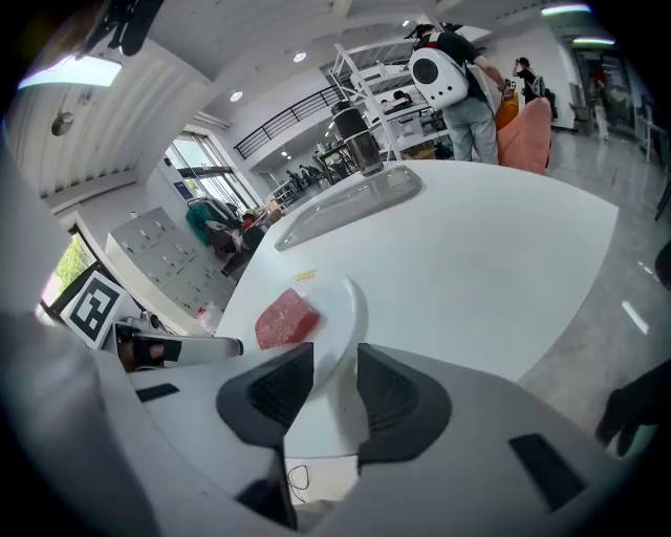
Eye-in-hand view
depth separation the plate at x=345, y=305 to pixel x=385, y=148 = 152.6 centimetres
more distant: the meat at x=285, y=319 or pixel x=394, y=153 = pixel x=394, y=153
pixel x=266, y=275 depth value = 30.3 centimetres
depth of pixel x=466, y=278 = 10.2 centimetres
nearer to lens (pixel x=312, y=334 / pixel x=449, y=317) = pixel x=449, y=317
